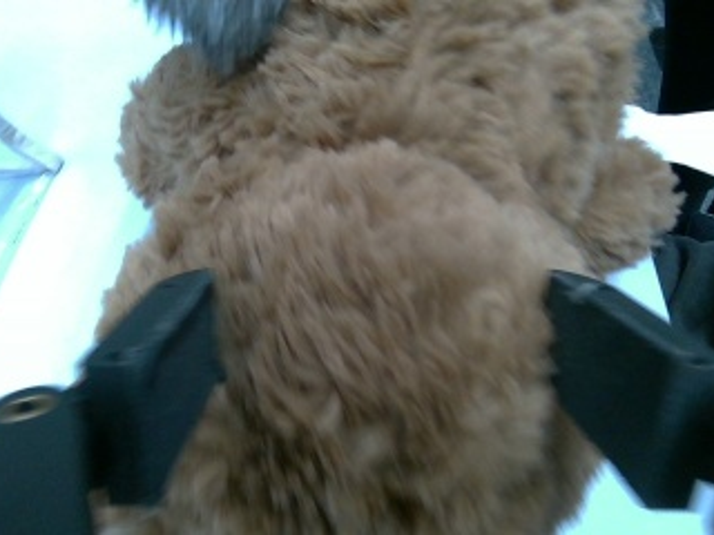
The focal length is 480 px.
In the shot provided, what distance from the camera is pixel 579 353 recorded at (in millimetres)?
85

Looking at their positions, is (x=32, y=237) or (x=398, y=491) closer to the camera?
(x=398, y=491)

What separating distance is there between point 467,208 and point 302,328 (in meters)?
0.040

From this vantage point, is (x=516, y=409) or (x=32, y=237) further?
(x=32, y=237)

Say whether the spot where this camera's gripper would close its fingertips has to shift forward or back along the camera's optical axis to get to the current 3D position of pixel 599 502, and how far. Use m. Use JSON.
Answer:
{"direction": "forward", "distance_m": 0.048}

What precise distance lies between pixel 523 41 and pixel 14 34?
379 millimetres

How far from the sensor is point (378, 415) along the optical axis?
82 millimetres

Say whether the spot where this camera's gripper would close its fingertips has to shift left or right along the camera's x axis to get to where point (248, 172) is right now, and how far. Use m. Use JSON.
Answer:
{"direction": "left", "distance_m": 0.030}

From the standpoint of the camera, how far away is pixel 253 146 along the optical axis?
0.389 feet

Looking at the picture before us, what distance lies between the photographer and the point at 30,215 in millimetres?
248

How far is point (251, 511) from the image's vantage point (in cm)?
8.4

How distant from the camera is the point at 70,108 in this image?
0.289m

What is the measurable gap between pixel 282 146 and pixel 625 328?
0.080 meters

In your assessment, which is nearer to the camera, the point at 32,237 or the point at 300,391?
the point at 300,391

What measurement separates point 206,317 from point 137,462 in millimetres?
28

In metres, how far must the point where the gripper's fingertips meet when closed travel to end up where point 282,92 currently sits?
0.065

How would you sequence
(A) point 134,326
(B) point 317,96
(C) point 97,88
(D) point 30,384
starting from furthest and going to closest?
(C) point 97,88, (D) point 30,384, (B) point 317,96, (A) point 134,326

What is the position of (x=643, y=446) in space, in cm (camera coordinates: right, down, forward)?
(4.1, 2.6, 7.2)

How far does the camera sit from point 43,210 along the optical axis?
0.249 meters

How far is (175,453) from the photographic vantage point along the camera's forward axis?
0.232 ft

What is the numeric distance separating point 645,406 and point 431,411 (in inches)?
1.24

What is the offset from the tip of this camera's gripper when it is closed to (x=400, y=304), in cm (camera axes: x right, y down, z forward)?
(0.3, 0.0, -2.7)

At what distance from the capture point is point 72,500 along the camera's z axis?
0.045m

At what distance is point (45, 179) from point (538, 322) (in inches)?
10.81

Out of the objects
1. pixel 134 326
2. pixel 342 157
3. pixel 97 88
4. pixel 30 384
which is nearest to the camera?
pixel 134 326

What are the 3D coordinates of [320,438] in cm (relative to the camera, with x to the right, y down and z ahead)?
(-0.6, 2.9, 8.1)

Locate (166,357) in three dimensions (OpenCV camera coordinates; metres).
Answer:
(-0.027, 0.013, 0.068)
